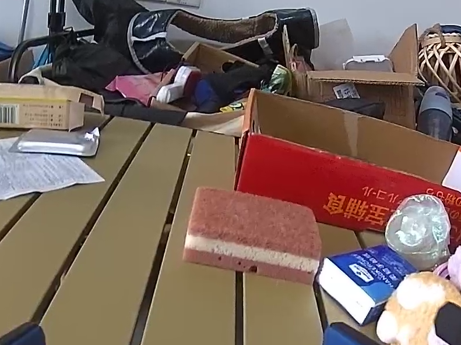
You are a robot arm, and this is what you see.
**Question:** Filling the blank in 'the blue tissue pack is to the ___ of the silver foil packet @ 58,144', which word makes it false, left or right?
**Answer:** Left.

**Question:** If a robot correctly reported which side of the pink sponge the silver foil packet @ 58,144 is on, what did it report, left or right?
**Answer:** Left.

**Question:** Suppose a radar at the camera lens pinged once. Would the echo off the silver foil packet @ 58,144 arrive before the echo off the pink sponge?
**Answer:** No.

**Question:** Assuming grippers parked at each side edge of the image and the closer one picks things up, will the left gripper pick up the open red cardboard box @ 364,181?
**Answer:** No.

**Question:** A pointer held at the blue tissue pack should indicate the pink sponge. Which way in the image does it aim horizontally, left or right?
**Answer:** Left.

